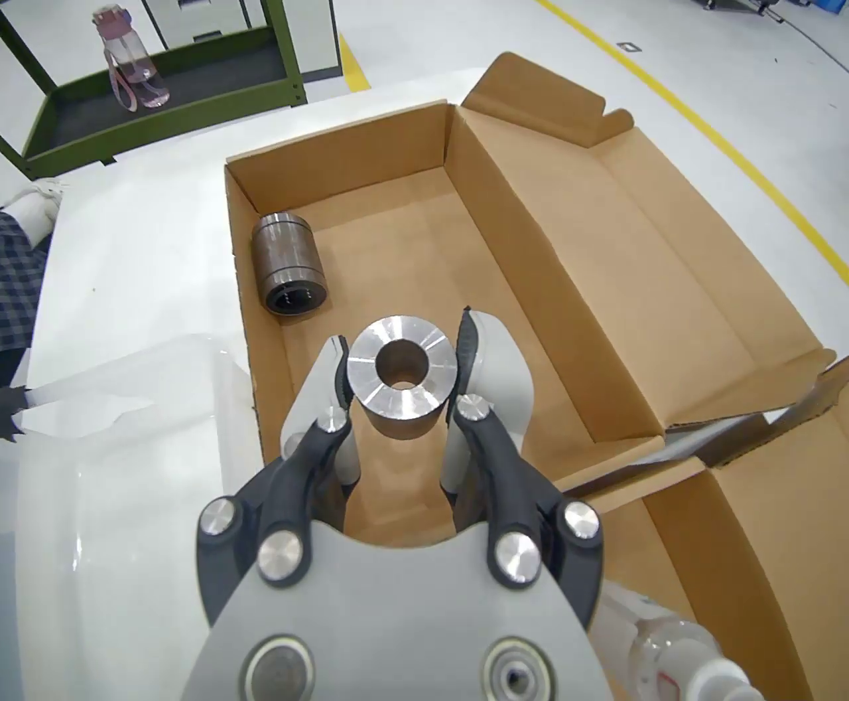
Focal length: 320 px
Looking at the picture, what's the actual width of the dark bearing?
Approx. 50 mm

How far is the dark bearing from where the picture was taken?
Approx. 238 mm

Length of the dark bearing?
Approx. 84 mm

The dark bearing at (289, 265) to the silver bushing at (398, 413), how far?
Approx. 181 mm

